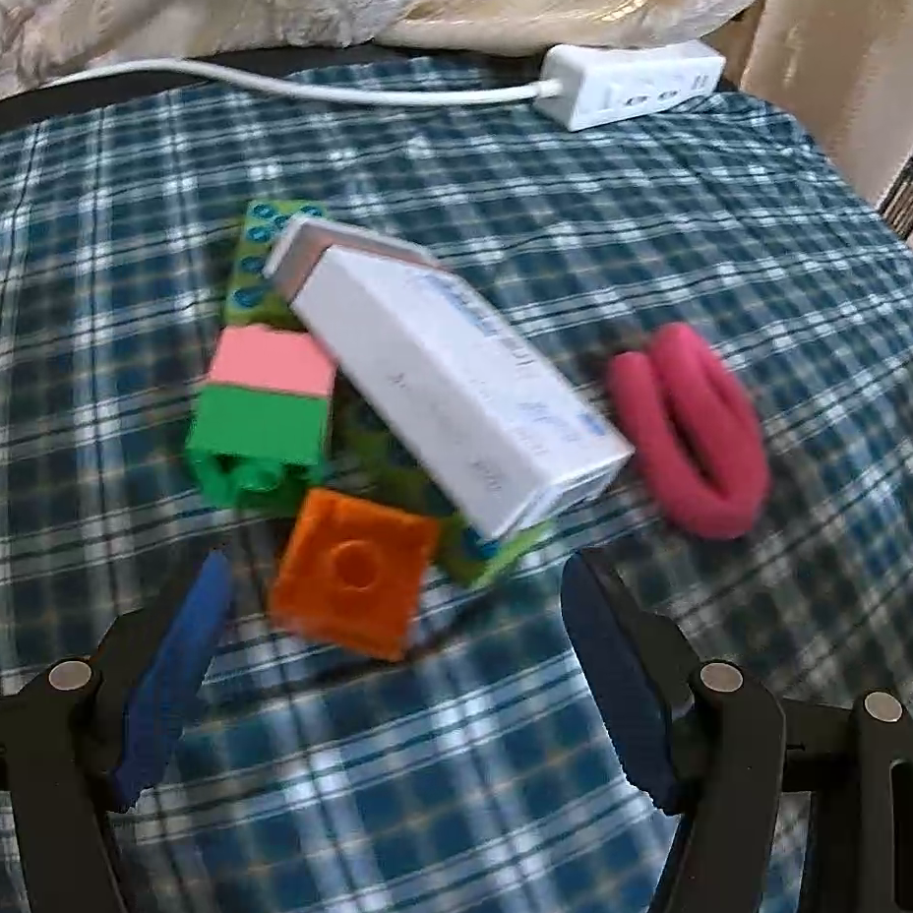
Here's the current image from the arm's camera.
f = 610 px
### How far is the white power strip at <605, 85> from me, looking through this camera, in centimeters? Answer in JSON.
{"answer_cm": 30.0}

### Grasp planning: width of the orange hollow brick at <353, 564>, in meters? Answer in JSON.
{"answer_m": 0.031}

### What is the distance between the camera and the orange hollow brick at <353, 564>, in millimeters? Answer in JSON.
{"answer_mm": 135}

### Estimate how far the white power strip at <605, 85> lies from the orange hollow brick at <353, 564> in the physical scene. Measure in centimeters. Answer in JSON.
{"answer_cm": 30.2}

